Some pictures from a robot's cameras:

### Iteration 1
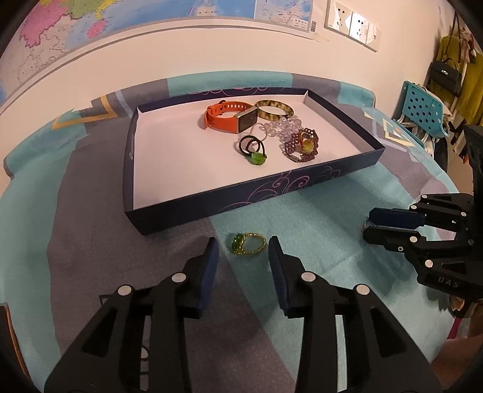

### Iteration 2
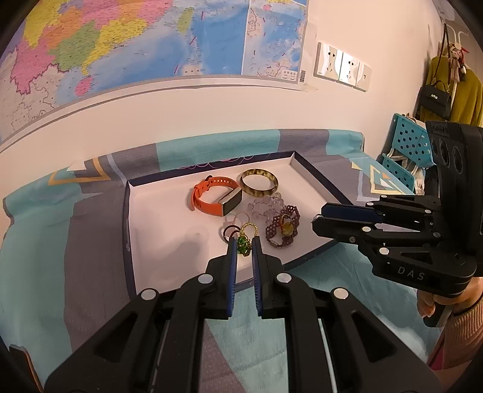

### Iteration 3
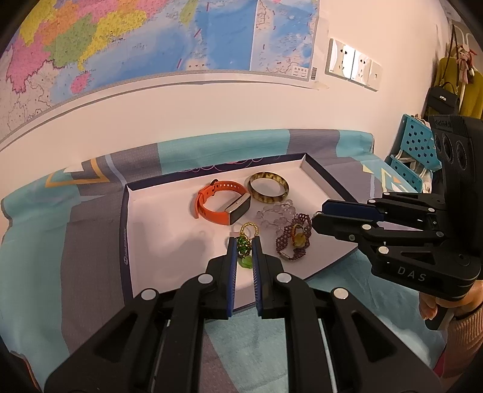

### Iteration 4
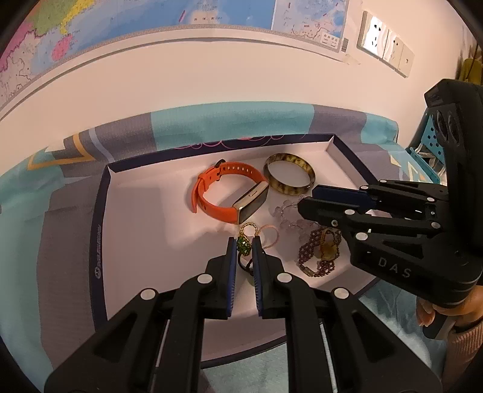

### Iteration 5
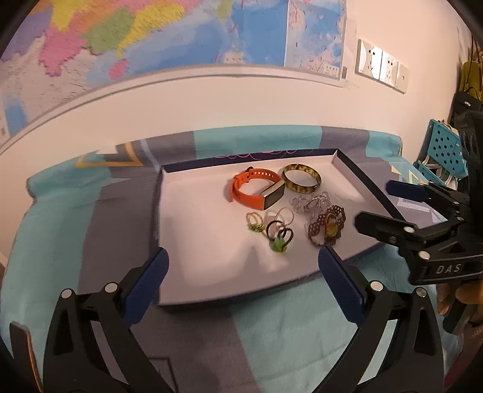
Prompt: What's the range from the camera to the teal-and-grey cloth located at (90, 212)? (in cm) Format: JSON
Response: {"value_cm": 20.4}

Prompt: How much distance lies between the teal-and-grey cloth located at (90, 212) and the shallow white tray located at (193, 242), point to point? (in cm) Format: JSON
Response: {"value_cm": 17.3}

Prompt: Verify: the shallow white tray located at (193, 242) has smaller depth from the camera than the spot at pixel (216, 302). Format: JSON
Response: {"value": false}

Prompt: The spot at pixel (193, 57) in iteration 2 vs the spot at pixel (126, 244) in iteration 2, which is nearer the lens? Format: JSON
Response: {"value": "spot at pixel (126, 244) in iteration 2"}

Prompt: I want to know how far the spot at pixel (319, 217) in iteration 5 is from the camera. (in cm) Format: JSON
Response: {"value_cm": 20.5}

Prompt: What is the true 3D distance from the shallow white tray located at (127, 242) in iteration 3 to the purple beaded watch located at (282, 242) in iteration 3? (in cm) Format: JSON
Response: {"value_cm": 17.3}

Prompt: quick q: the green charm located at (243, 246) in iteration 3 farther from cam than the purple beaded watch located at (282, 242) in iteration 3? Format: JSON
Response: {"value": false}

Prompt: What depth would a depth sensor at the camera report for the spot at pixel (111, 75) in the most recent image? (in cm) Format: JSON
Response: {"value_cm": 19.1}

